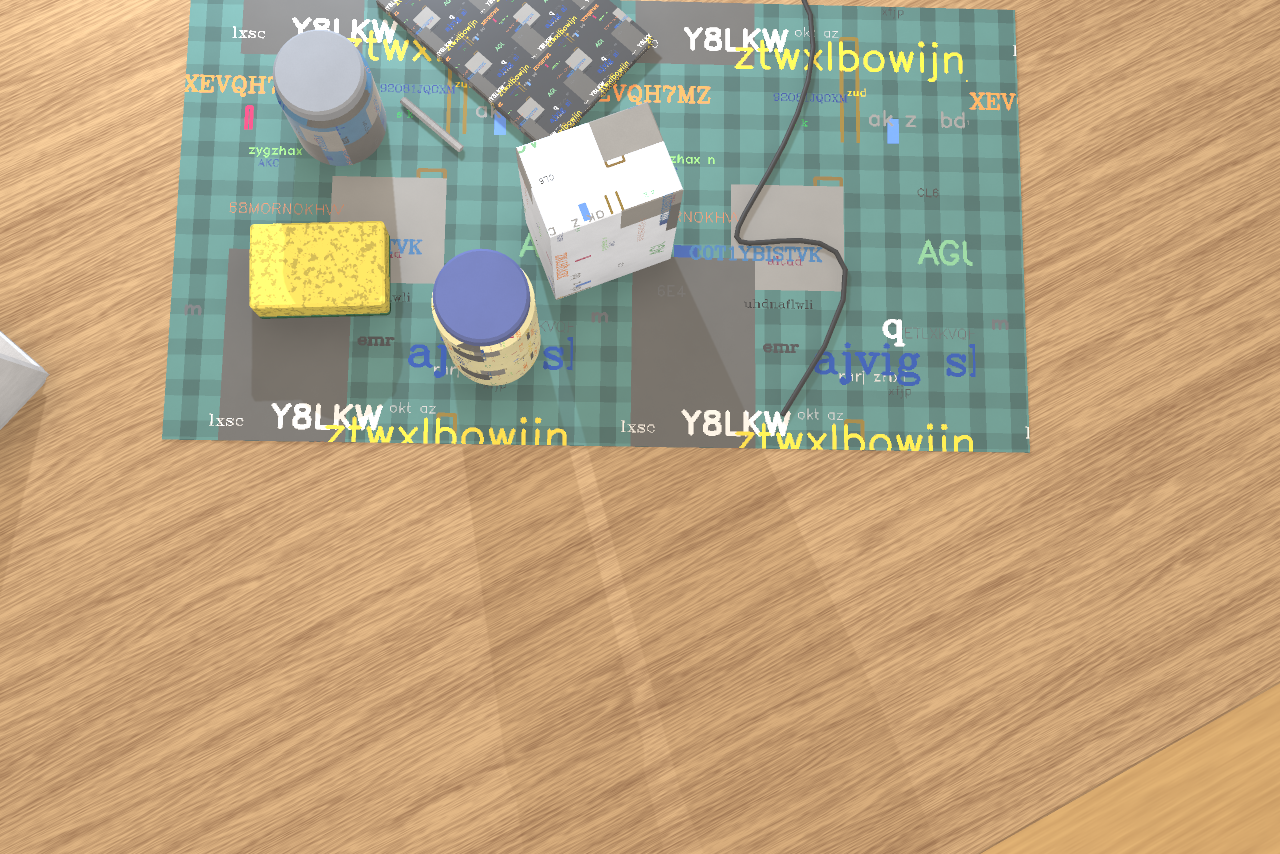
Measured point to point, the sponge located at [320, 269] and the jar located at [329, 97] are 12.7 centimetres apart.
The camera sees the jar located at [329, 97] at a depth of 102.6 centimetres.
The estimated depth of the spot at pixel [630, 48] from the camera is 113.9 centimetres.
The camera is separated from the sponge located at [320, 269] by 107.6 centimetres.
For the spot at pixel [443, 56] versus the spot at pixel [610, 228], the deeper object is the spot at pixel [443, 56].
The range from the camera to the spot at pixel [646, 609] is 107.8 centimetres.
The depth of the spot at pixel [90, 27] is 113.9 centimetres.
